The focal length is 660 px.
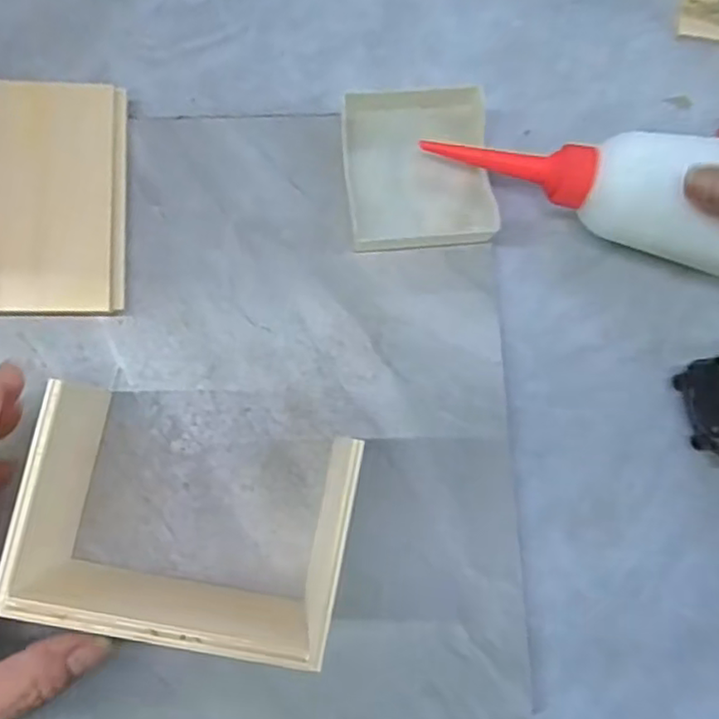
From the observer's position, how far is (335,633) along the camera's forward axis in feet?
0.997

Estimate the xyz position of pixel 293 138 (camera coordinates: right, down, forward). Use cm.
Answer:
(-3.3, -11.1, 33.2)

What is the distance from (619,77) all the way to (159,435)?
309 mm

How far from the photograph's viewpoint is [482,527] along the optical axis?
0.324m

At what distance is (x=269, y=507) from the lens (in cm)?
31.0

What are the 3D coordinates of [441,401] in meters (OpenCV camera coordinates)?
(0.040, 0.021, 0.327)

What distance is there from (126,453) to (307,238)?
135 millimetres

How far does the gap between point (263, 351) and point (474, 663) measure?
0.585 ft

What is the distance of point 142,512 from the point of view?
0.990 feet

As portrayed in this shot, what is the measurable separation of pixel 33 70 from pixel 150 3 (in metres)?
0.068

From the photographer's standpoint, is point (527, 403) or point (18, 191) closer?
point (18, 191)

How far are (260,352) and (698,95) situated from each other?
277 mm

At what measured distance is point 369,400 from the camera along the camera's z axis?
323 mm

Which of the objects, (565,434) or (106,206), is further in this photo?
(565,434)

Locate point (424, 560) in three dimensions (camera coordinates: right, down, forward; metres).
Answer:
(0.031, 0.096, 0.317)

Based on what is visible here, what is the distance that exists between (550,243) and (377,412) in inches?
5.10

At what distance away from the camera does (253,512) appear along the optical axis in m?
0.309

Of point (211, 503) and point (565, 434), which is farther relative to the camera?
point (565, 434)

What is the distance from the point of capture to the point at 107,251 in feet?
0.988

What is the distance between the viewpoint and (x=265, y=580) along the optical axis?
0.306 m

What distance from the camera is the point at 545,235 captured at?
35.3 centimetres
